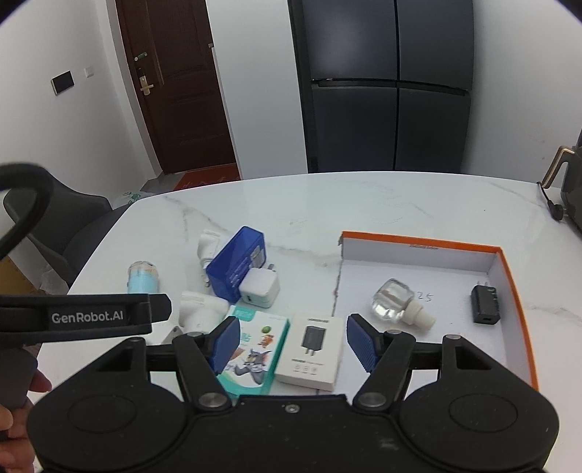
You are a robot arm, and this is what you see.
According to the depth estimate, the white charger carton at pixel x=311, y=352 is 24.9 cm from the camera.
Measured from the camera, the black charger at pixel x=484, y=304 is 26.0 cm away.
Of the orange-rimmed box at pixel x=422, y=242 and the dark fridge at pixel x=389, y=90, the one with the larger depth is the dark fridge.
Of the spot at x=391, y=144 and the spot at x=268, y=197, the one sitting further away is the spot at x=391, y=144.
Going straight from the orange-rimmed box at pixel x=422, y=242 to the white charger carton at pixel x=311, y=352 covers 19.8 cm.
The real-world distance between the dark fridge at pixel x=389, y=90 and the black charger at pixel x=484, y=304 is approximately 112.8 cm.
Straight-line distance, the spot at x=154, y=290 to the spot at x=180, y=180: 216.7 cm.
